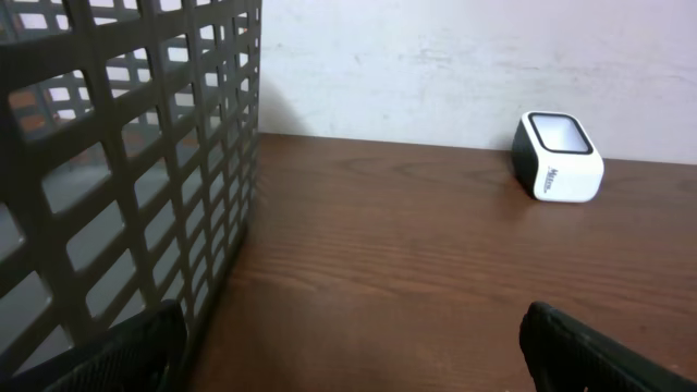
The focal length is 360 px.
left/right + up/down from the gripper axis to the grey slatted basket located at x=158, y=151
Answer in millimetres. left 83 mm / up 22 mm
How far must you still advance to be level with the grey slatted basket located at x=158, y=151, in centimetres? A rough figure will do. about 7 cm
